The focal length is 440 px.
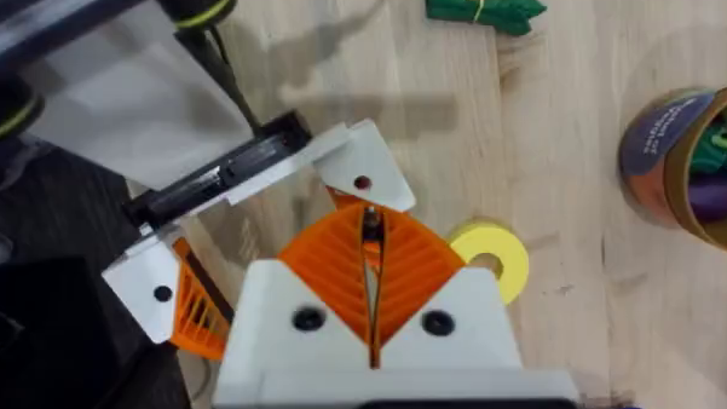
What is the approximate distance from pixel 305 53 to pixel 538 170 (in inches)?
9.76

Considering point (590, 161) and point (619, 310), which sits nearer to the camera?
point (590, 161)

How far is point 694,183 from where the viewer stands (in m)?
0.405

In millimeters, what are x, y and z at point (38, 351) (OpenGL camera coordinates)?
(-1017, -460, -1372)

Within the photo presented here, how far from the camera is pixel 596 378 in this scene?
488 millimetres

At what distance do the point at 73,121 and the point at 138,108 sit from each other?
22 mm

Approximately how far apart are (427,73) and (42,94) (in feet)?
1.075

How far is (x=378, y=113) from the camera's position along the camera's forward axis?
41.1 cm

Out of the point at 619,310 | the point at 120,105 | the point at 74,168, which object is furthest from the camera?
the point at 74,168

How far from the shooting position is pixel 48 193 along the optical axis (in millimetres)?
1250

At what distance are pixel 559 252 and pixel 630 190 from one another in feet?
0.295

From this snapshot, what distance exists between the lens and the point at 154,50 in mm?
143

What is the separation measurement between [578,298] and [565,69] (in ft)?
0.766

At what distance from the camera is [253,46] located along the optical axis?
392 mm

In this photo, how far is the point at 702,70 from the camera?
1.384ft

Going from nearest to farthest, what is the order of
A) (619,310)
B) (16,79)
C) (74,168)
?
(16,79) < (619,310) < (74,168)

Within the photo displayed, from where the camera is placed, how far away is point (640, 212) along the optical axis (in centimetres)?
44.9

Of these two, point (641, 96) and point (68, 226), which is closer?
point (641, 96)

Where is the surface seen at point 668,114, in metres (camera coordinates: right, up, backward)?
(0.261, 0.077, -0.380)

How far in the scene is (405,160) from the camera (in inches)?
16.63

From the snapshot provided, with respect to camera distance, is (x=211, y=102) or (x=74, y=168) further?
(x=74, y=168)

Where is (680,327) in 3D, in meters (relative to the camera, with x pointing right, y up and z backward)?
(0.342, -0.133, -0.481)

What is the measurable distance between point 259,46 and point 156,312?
0.811ft
